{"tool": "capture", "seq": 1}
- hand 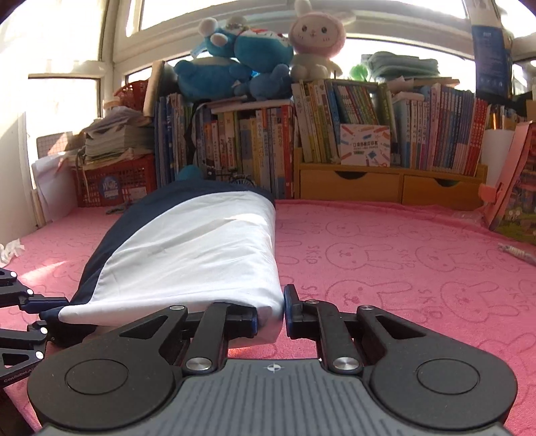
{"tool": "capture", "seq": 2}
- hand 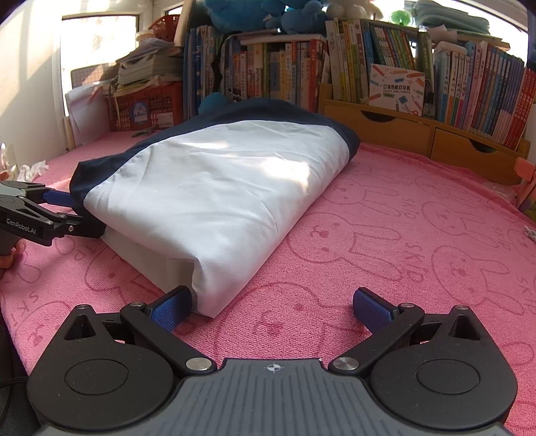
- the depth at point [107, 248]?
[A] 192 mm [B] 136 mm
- A
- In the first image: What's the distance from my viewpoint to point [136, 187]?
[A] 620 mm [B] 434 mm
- A
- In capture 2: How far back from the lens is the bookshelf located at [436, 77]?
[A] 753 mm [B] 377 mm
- B
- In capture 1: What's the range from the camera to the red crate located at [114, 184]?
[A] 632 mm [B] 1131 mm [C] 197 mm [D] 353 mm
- A
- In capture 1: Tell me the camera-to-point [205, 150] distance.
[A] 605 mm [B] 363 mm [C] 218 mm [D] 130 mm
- A
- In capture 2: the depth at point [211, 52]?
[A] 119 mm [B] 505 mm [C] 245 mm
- B
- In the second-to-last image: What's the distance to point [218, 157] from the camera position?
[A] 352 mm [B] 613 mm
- B
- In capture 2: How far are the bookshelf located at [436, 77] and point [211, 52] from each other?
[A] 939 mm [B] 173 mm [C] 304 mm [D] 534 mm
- D
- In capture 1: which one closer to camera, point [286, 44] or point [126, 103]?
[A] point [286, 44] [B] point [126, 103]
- A
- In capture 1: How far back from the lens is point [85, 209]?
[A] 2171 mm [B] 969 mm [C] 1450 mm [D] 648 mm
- D
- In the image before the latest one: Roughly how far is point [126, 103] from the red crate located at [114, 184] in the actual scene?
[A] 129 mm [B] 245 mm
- B
